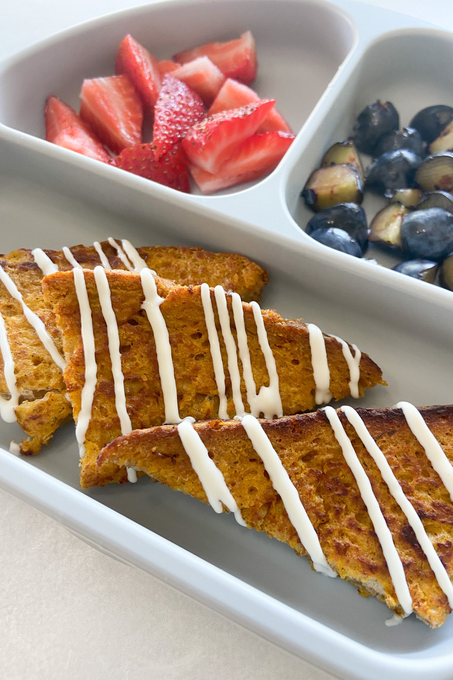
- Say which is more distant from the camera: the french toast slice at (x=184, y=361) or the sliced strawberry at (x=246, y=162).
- the sliced strawberry
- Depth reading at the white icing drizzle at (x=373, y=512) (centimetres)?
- about 18.4 centimeters
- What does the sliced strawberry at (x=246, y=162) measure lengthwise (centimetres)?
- about 3.7 centimeters
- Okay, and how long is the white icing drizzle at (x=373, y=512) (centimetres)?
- about 5.5 centimeters
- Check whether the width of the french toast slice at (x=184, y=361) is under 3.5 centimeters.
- no
